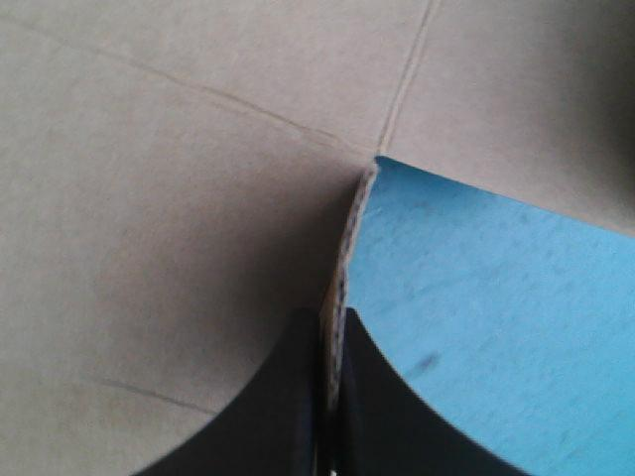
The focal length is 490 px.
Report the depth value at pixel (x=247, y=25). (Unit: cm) 19.8
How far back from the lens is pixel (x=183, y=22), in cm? 19.3
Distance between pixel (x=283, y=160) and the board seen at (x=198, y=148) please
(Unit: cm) 3.5
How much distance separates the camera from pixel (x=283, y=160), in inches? 8.3
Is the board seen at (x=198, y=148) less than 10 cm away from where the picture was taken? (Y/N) N
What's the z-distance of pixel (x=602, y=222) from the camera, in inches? 9.4
